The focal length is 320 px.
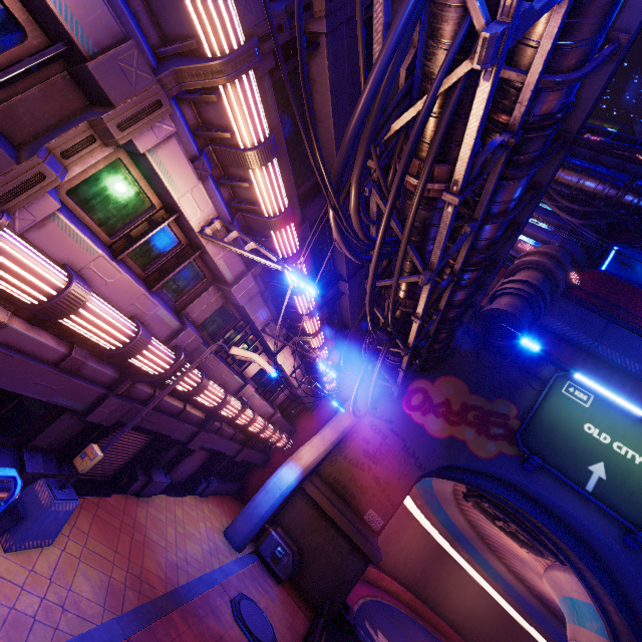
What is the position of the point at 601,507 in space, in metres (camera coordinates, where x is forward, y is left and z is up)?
(15.86, -13.85, -9.19)

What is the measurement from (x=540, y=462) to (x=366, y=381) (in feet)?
32.5

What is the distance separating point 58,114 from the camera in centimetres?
464

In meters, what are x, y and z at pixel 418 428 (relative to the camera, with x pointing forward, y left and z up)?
(19.25, -5.87, -6.47)

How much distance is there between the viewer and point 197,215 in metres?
7.04

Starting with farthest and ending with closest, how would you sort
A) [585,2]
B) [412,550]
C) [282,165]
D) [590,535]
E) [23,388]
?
1. [412,550]
2. [590,535]
3. [282,165]
4. [23,388]
5. [585,2]

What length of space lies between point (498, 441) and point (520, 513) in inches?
247

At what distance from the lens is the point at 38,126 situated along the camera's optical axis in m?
4.55

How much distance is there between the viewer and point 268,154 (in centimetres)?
676

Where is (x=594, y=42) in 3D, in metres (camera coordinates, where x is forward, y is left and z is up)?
(5.82, -4.95, 5.04)

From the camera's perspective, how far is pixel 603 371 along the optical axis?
21.4 m

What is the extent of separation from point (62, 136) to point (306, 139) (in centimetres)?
356

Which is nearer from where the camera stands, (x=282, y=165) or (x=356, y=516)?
(x=282, y=165)

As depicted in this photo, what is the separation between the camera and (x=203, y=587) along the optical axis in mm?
10273

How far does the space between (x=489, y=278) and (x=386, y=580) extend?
3568cm

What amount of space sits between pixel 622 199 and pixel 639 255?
23.3 feet

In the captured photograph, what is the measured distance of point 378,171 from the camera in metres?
6.27

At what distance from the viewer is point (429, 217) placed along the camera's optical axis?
7480 mm

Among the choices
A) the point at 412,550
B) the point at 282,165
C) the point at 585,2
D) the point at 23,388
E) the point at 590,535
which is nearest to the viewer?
the point at 585,2

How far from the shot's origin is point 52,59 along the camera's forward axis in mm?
4402

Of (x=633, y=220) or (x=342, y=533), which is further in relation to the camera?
(x=633, y=220)

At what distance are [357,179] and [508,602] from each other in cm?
6049
